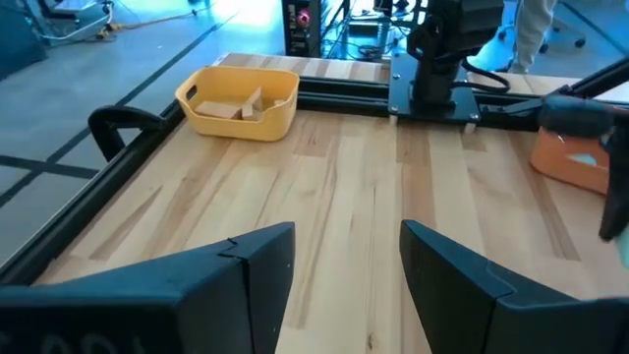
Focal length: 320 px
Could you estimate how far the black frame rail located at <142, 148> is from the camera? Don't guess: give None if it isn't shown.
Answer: Roughly 405mm.
